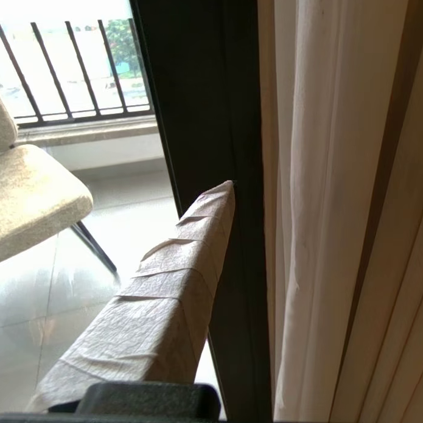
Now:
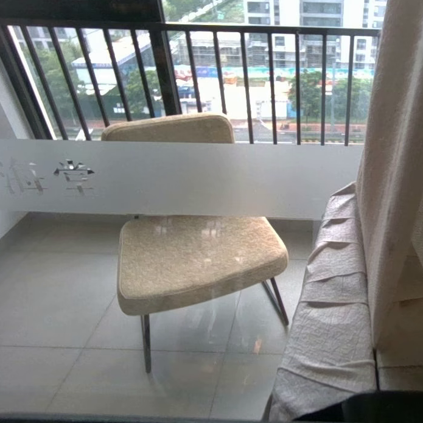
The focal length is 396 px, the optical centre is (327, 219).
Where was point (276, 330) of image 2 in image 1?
[103, 280]
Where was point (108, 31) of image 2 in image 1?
out of view
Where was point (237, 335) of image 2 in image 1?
[58, 295]
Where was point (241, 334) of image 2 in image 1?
[64, 290]
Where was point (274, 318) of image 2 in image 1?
[99, 266]
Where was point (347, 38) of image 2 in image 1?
out of view
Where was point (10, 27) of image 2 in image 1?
out of view
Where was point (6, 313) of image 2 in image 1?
out of view
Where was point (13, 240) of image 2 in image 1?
out of view
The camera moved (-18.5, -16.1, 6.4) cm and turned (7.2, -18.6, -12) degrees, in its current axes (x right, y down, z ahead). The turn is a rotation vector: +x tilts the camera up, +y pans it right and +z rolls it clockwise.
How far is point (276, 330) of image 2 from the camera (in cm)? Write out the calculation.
Match in image 1: (103, 280)
Lens distortion: small
Corrected for the turn = (103, 280) rotated by (-7.2, 18.6, 12) degrees = (236, 291)
Disparity in x = 236 - 276 = -40 px
Pixels from centre = 236 - 327 = -91 px
Depth = (focal length · move right - pixels from centre · move ahead) / disparity = (396 · (-18.5) - (-91) · 6.4) / (-40) = (-7326 - (-582.4)) / (-40) = -6743.6 / (-40) = 168.6 cm
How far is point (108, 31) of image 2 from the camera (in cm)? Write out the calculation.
Match in image 1: out of view, so can't triangulate
Depth ≈ 176.4 cm
